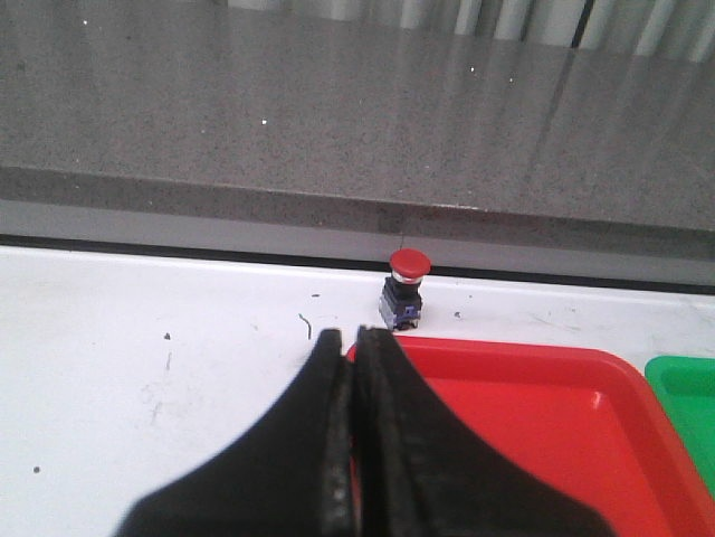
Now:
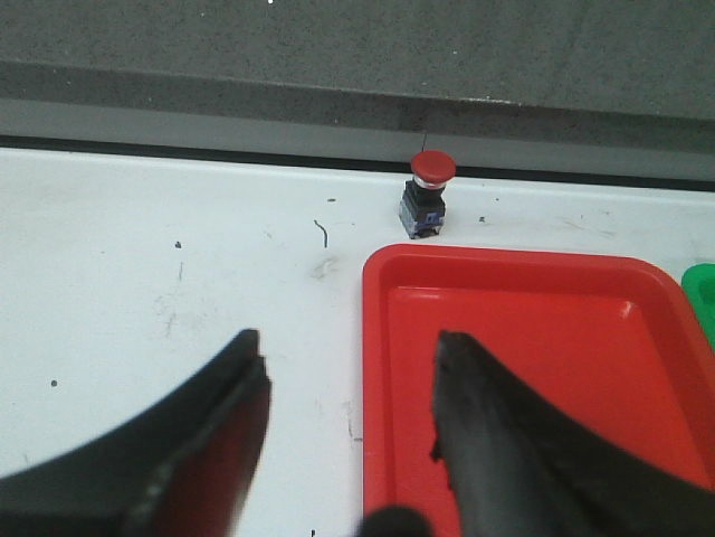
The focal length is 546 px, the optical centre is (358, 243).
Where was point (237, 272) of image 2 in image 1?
[223, 362]
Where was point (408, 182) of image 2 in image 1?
[387, 279]
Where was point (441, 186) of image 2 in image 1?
[418, 281]
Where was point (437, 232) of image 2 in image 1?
[415, 325]
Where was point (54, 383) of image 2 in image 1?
[36, 469]
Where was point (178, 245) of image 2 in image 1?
[167, 337]
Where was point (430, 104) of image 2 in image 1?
[406, 209]
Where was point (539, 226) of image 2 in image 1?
[510, 321]
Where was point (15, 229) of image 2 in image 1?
[10, 321]
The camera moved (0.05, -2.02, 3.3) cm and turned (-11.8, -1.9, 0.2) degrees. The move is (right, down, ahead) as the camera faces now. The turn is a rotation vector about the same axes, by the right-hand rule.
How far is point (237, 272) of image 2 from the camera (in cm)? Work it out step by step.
In image 1: (223, 362)
Lens distortion: small
Without the rotation = (223, 362) rotated by (11.8, 1.9, -0.2) degrees = (245, 248)
Parallax in y = 248 - 272 = -24 px
Pixels from centre = 248 - 243 = 5 px
Depth = (focal length * move down - pixels from centre * move ahead) / parallax = (546 * (-2.02) - 5 * 3.3) / (-24) = (-1102.92 - 16.5) / (-24) = -1119.42 / (-24) = 46.6 cm
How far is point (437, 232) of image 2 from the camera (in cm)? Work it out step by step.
In image 1: (415, 325)
Lens distortion: small
Without the rotation = (415, 325) rotated by (11.8, 1.9, -0.2) degrees = (433, 212)
Parallax in y = 212 - 232 = -20 px
Pixels from centre = 212 - 243 = -31 px
Depth = (focal length * move down - pixels from centre * move ahead) / parallax = (546 * (-2.02) - (-31) * 3.3) / (-20) = (-1102.92 - (-102.3)) / (-20) = -1000.62 / (-20) = 50.0 cm
